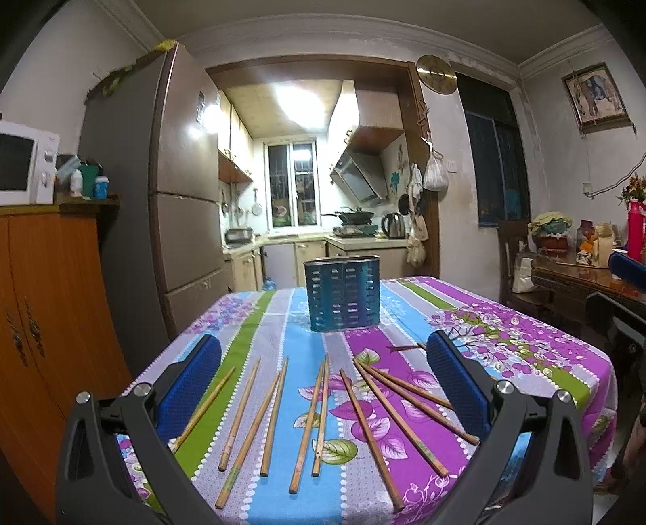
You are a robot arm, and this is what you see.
Question: What's the z-distance of pixel column 494, row 193 from the camera? Use cm.
Answer: About 156 centimeters.

Question: What distance separates pixel column 239, row 226 from the camera? Use cm.
Answer: About 338 centimeters.

Question: Tell me the distance between pixel column 222, row 145 and pixel column 239, row 226. Use cm.
Answer: About 163 centimeters.

Question: the depth at pixel column 335, row 142? Use cm.
Answer: About 265 centimeters.

Question: If I'm looking through this camera, how far away is pixel column 307, row 216? Use cm.
Answer: About 364 centimeters.

Question: If you stretched a string from pixel column 307, row 216 straight to pixel column 335, row 142, how long would it be? Use cm.
Answer: About 127 centimeters.

Question: Of pixel column 483, row 154 and pixel column 222, row 145, which sits deeper in the scene?
Answer: Pixel column 222, row 145.

